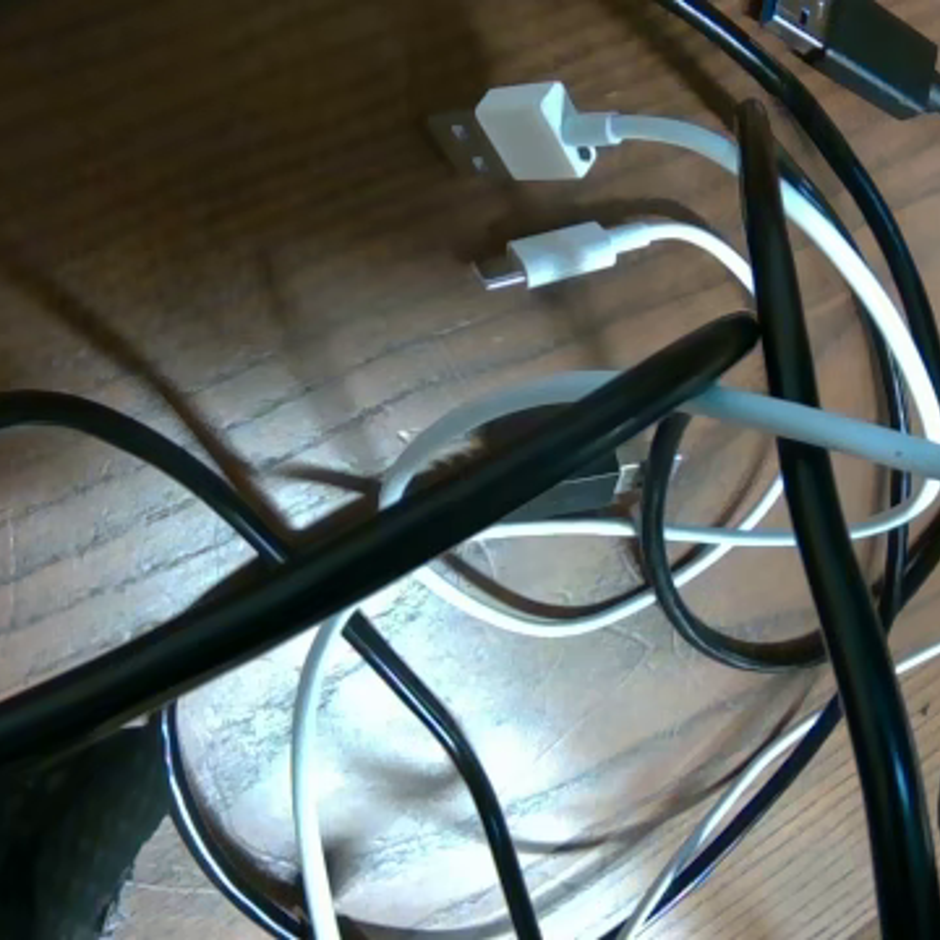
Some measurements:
Operator: How far is it from the fingertips to the black USB plug located at (x=852, y=37) in centimetres? Round it.
Robot: about 13 centimetres
